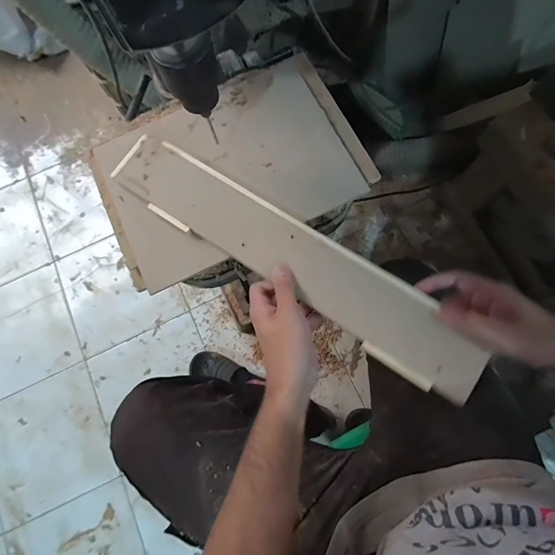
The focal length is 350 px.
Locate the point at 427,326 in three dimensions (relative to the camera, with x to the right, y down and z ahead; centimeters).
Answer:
(15.0, 4.9, 35.1)

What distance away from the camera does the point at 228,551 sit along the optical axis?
0.930 ft

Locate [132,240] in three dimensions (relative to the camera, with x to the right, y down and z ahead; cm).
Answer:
(-17.0, -4.3, 40.9)

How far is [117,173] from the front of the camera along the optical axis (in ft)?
1.359

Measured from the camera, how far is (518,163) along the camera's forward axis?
632 millimetres

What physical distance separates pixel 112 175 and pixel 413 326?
38.1cm

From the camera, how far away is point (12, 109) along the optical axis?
114.0 centimetres

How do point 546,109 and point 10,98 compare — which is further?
point 10,98

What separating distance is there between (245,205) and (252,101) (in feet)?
0.502

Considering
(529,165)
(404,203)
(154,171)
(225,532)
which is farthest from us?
(404,203)

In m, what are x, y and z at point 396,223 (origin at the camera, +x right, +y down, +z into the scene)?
(0.322, -0.147, 0.947)

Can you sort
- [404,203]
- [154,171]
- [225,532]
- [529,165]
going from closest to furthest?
[225,532] < [154,171] < [529,165] < [404,203]

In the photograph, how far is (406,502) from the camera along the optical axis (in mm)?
403

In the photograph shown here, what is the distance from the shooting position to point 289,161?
1.389 feet

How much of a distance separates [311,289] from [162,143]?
251 mm

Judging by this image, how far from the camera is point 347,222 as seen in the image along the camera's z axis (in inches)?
37.58

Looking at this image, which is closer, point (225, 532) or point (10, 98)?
point (225, 532)

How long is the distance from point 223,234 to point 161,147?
5.42 inches

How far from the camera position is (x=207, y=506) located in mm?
392

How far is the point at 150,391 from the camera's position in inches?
17.64

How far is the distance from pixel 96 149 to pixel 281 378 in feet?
1.214

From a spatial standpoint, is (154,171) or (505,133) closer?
(154,171)

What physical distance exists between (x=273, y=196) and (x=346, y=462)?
0.361 m
